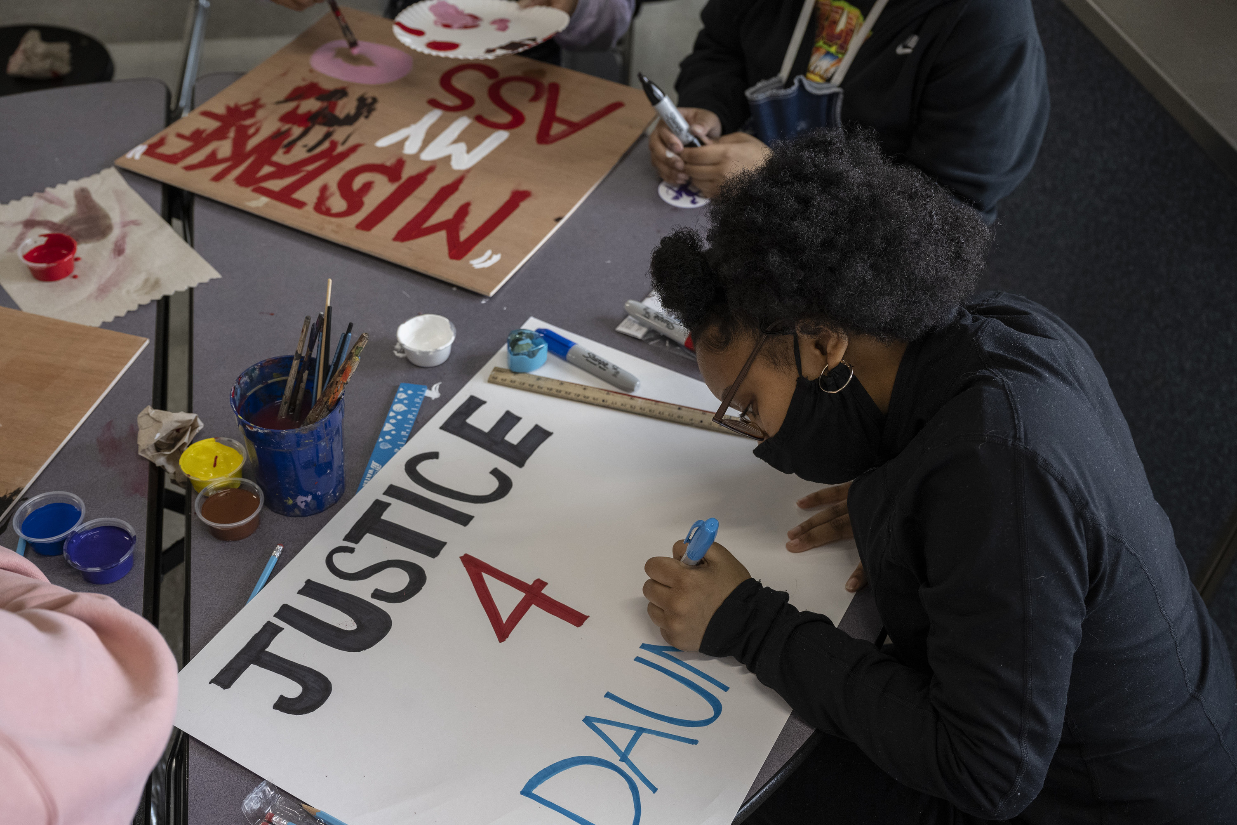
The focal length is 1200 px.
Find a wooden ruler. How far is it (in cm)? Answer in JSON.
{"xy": [607, 399], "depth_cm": 135.0}
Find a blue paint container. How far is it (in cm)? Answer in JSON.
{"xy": [290, 450], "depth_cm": 114.3}
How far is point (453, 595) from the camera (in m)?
1.143
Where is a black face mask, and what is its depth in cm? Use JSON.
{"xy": [826, 429], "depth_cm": 116.4}
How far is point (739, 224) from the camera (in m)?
1.069
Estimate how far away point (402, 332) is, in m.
1.386
